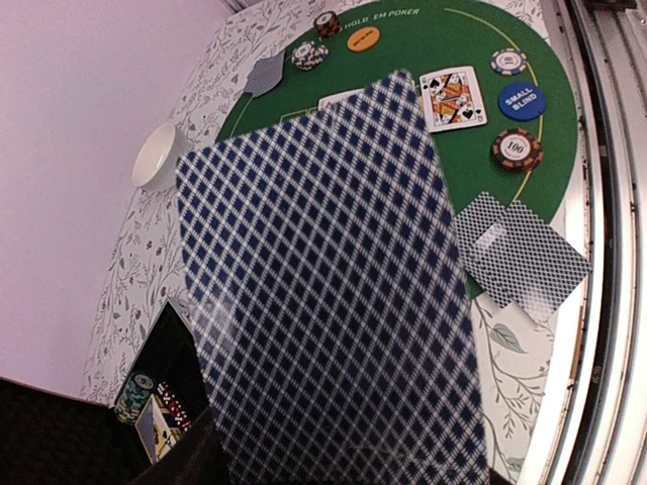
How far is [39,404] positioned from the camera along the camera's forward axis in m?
0.286

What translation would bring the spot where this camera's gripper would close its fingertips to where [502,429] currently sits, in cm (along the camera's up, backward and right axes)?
(-8.8, -10.7, 13.3)

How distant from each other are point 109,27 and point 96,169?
0.294 metres

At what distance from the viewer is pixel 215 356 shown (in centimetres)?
6.8

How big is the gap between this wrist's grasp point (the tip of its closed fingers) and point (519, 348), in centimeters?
19.3

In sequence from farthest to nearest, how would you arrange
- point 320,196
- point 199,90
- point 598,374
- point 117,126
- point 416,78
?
point 199,90
point 117,126
point 416,78
point 598,374
point 320,196

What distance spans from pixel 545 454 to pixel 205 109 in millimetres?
677

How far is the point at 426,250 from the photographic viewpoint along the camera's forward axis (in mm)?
60

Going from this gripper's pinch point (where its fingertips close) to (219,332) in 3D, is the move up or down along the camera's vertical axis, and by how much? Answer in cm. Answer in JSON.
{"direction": "up", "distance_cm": 3.2}

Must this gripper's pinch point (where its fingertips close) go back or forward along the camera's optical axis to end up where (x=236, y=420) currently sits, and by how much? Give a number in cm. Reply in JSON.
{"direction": "back", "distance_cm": 2.6}

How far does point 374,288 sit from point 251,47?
2.157 feet

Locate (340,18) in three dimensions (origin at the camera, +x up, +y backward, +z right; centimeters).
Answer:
(34.6, -46.7, 3.0)

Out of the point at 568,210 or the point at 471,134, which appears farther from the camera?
the point at 471,134

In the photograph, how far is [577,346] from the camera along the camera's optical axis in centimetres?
21.2

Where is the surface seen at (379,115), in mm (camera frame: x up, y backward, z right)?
(24, -64, 11)

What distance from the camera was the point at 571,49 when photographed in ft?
0.887

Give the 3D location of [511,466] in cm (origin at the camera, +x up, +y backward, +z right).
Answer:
(-16.6, -18.6, 13.8)

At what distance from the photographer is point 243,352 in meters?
0.067

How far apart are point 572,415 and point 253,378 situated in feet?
0.854

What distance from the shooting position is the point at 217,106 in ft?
1.838

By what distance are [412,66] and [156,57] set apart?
1.857ft

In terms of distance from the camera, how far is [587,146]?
247 millimetres

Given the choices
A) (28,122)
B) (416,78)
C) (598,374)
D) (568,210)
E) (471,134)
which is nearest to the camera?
(598,374)

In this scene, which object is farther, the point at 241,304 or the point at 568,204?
the point at 568,204

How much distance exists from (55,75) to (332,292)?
68.9 centimetres

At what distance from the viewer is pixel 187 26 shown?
666mm

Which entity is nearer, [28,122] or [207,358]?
[207,358]
